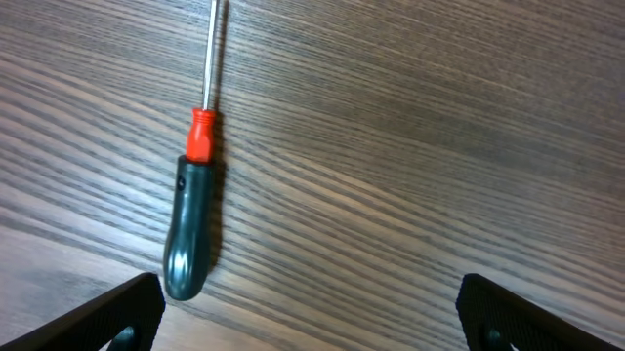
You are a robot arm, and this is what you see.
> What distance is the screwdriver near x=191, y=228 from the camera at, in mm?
~149 mm
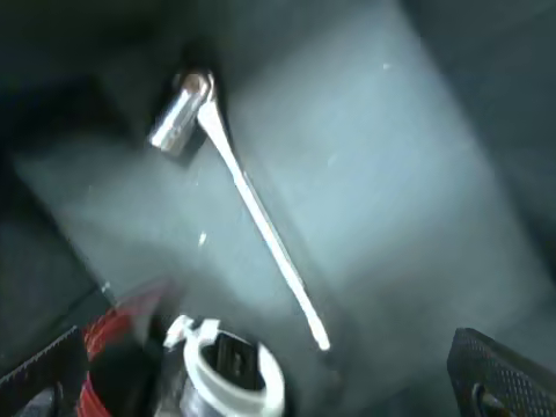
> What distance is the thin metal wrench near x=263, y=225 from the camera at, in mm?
~168 mm
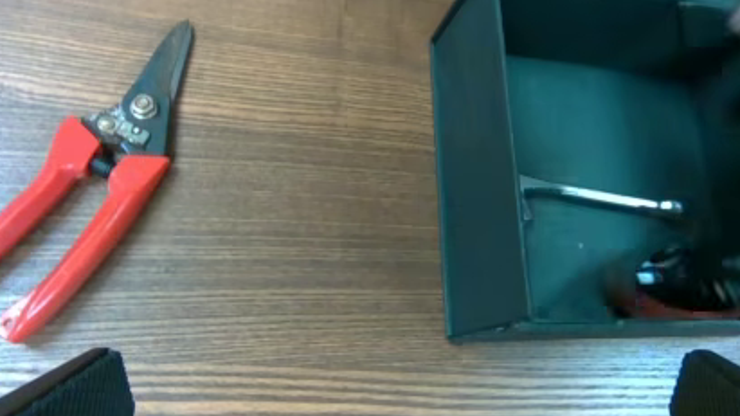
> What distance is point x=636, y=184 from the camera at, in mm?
~361 mm
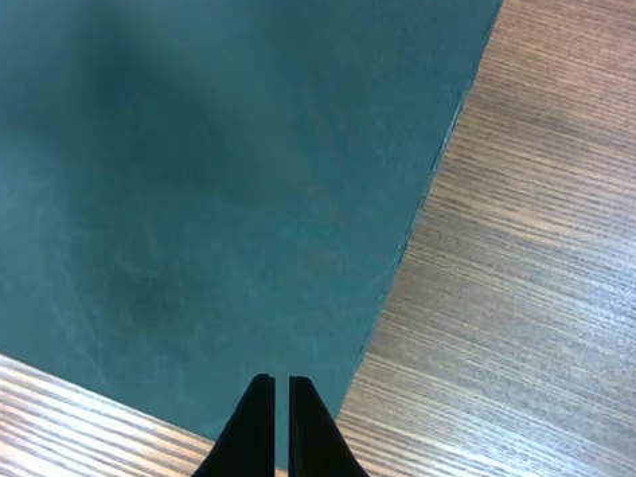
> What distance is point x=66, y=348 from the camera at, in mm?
~158 mm
